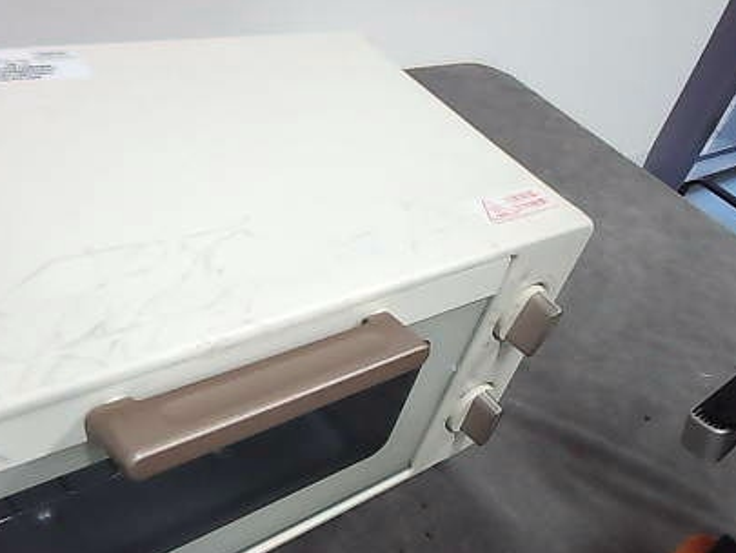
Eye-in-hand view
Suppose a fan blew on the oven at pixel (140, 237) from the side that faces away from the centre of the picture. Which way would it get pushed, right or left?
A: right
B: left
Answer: A: right
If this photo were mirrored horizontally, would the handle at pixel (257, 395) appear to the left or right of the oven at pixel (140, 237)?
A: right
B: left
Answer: B: left
